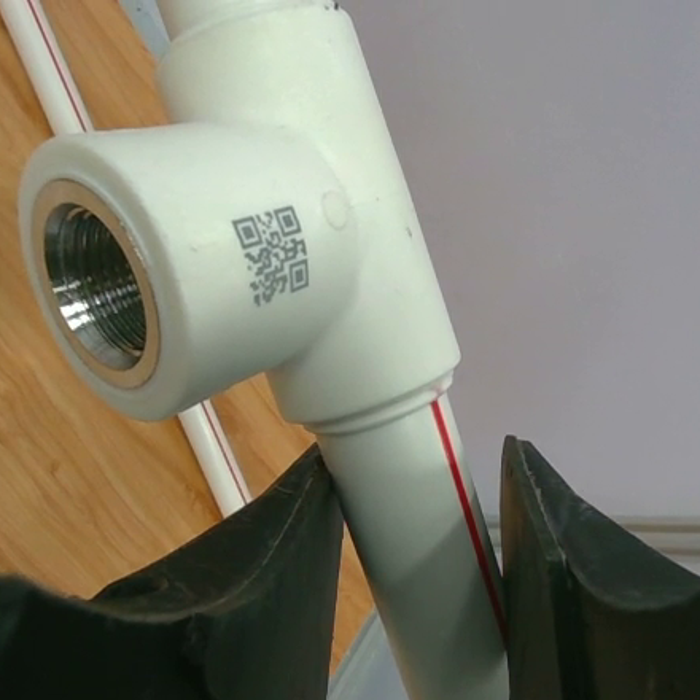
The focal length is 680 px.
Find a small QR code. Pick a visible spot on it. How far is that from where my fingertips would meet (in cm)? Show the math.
Where the fingertips would meet: at (390, 461), depth ≈ 14.9 cm
Small QR code: at (272, 242), depth ≈ 9.0 cm
Ahead = object depth − fingertip depth = 9.0 − 14.9 = -5.9 cm
Right of the fingertips ≈ -1.3 cm
Down from the fingertips ≈ -3.6 cm
Distance = √(ahead² + right² + down²) = √((-5.9)² + (-1.3)² + (-3.6)²) = 7.0 cm
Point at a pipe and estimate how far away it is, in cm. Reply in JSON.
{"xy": [225, 250], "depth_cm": 8.4}
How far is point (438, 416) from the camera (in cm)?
11.8
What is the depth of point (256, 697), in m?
0.071
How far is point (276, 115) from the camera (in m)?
0.099
